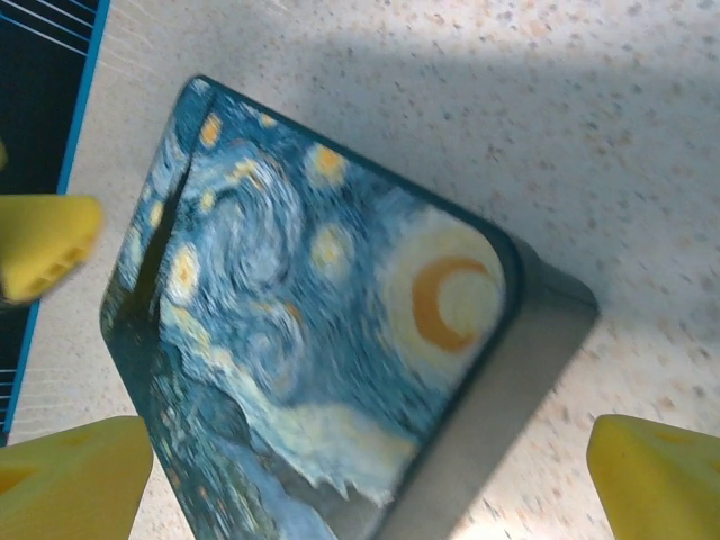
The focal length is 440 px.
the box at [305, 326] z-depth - 11.8 cm
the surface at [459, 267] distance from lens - 9.1 cm
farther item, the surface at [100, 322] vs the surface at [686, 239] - the surface at [100, 322]
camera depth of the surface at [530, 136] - 16.3 cm
